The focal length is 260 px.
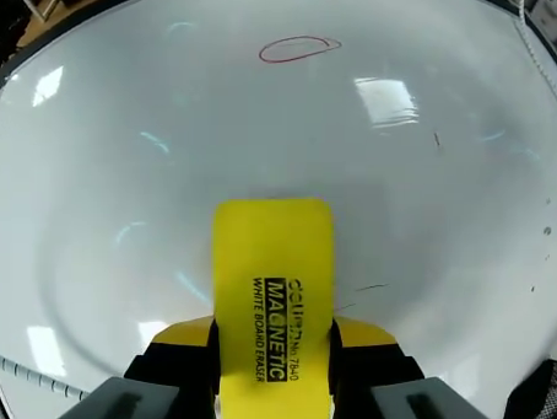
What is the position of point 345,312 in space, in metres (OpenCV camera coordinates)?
(0.034, 0.052, 0.121)

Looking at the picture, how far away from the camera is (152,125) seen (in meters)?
0.142

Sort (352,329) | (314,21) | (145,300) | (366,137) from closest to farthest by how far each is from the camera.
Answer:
1. (352,329)
2. (145,300)
3. (366,137)
4. (314,21)

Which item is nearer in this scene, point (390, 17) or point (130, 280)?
point (130, 280)

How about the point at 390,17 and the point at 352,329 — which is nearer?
the point at 352,329

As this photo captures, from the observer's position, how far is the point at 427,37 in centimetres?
16.5

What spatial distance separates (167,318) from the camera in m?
0.119

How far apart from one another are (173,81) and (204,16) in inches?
2.99

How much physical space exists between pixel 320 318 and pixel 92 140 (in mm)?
177

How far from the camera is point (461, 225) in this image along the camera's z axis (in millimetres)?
130

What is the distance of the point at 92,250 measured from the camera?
126mm

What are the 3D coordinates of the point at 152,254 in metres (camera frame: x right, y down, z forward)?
(-0.067, 0.024, 0.126)

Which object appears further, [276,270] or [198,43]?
[198,43]

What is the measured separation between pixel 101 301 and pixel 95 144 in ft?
0.339

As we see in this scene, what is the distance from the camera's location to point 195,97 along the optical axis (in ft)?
0.480

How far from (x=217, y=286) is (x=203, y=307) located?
0.135ft

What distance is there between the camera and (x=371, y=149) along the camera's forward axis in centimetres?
13.9

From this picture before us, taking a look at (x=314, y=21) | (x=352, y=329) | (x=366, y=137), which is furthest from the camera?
(x=314, y=21)

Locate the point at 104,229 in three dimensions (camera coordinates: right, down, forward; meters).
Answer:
(-0.103, 0.012, 0.128)

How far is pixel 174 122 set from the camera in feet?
0.468

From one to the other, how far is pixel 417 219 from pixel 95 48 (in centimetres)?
29.9

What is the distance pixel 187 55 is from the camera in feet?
0.508

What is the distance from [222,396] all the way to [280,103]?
15.3 centimetres
